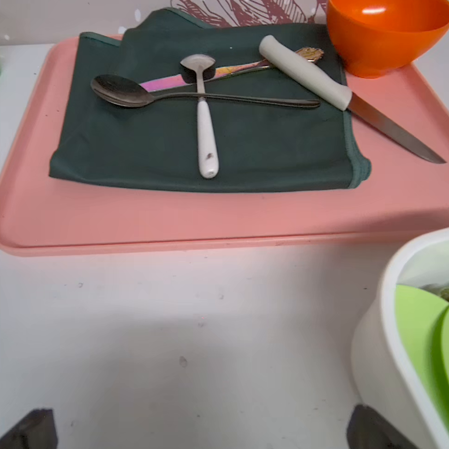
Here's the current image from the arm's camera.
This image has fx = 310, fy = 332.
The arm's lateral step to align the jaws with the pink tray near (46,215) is 116 millimeters left.
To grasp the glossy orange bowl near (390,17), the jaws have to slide right.
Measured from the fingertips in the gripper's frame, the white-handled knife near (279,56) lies 78 millimeters right, 105 millimeters up and 296 millimeters forward.
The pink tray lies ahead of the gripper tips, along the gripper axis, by 154 millimeters.
